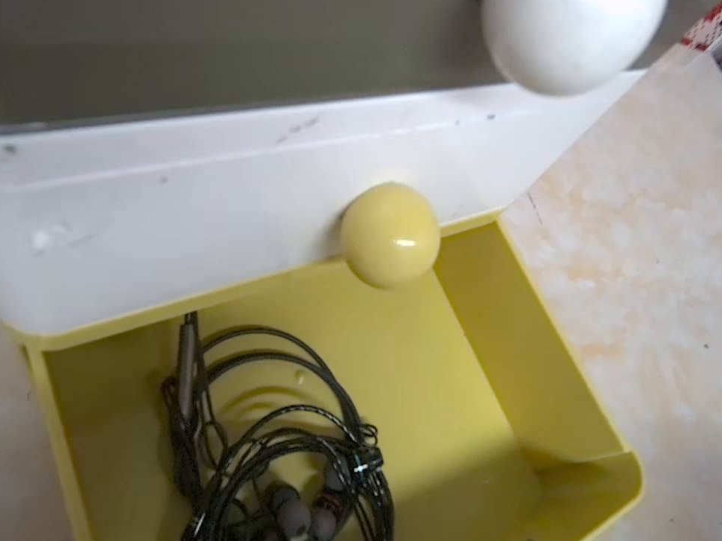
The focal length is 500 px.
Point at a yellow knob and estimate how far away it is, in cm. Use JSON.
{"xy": [390, 223], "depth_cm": 13.4}
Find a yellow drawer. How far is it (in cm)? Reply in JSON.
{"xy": [510, 462], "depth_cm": 24.9}
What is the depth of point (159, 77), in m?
0.08
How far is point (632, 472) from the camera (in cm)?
20.5
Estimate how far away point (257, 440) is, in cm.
19.9
